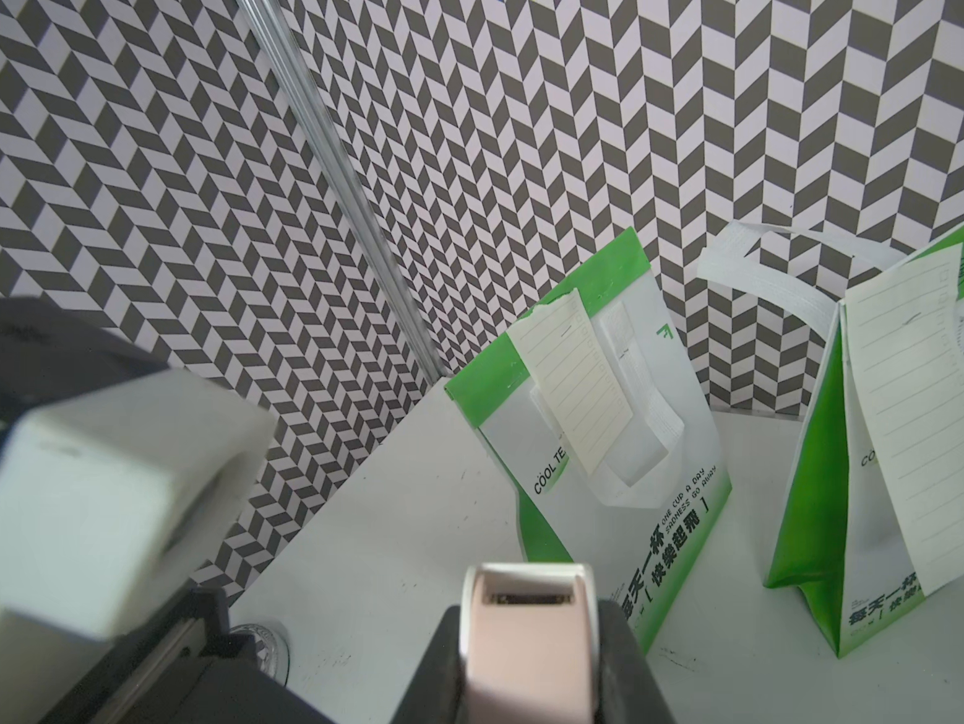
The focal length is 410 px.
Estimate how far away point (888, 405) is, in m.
0.19
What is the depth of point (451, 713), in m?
0.07
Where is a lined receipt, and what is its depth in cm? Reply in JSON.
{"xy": [552, 336], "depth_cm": 27.5}
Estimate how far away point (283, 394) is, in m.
0.59
